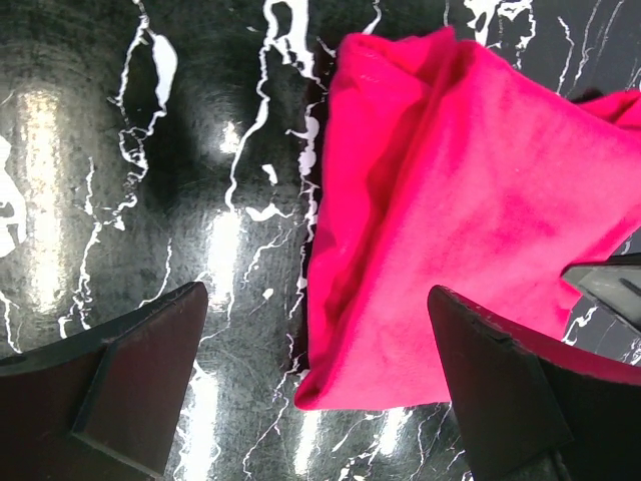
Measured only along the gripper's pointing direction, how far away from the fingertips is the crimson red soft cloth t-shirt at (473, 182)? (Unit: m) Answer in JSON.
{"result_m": 0.076}

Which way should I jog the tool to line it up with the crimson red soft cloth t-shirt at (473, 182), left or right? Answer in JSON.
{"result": "right"}

